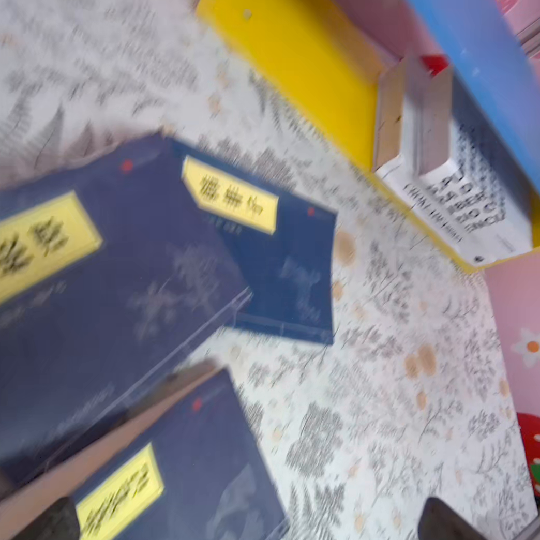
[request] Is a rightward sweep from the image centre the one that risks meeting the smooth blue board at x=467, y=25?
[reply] yes
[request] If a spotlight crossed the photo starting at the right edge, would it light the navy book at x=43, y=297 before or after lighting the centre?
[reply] after
